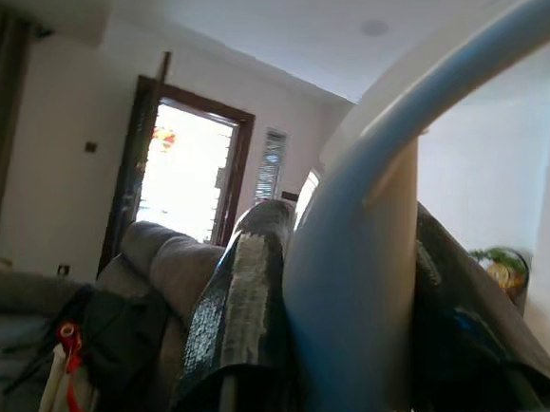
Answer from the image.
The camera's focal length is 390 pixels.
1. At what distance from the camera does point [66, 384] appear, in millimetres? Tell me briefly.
That's 899 millimeters.
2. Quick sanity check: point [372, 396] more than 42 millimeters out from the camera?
Yep
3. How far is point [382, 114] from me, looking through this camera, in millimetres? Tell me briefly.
Somewhere near 68 millimeters.
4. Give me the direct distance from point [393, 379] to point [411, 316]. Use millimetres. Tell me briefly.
Best guess: 11 millimeters.
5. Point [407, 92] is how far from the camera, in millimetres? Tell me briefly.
The depth is 68 millimeters.
